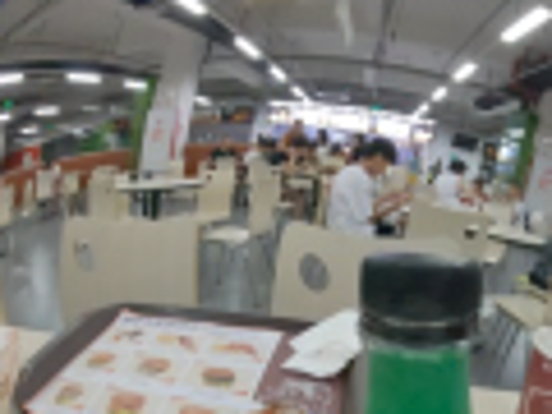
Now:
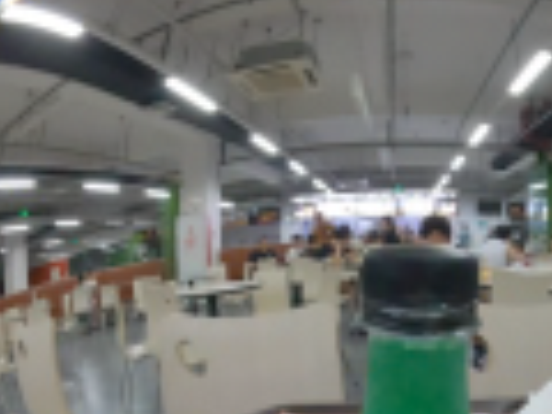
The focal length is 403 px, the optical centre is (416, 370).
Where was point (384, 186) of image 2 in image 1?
[363, 103]
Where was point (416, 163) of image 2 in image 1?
[400, 87]
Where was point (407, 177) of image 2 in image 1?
[388, 98]
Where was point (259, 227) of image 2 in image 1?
[231, 125]
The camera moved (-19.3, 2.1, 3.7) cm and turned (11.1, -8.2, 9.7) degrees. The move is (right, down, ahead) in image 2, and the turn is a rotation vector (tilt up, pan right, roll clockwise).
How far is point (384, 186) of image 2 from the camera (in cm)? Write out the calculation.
In image 1: (363, 103)
Lens distortion: too large to triangulate
Depth ≈ 716.9 cm
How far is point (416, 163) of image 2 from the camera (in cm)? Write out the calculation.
In image 1: (400, 87)
Lens distortion: too large to triangulate
Depth ≈ 707.8 cm
